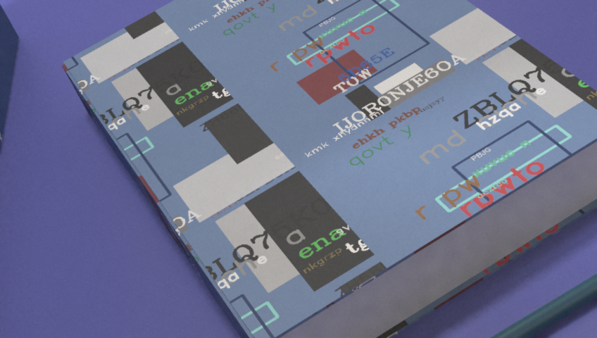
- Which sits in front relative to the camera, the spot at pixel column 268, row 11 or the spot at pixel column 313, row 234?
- The nearer to the camera, of the spot at pixel column 268, row 11 and the spot at pixel column 313, row 234, is the spot at pixel column 313, row 234.
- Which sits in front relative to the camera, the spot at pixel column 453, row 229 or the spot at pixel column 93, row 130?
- The nearer to the camera, of the spot at pixel column 453, row 229 and the spot at pixel column 93, row 130, is the spot at pixel column 453, row 229.
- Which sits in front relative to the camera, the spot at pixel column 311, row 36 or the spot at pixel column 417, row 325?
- The nearer to the camera, of the spot at pixel column 311, row 36 and the spot at pixel column 417, row 325, is the spot at pixel column 417, row 325.
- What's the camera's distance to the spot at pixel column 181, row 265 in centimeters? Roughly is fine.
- From the lens, the spot at pixel column 181, row 265 is about 37cm away.
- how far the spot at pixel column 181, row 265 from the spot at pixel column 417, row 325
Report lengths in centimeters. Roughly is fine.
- The estimated distance from the spot at pixel column 417, row 325 to the spot at pixel column 181, row 265 is 8cm.
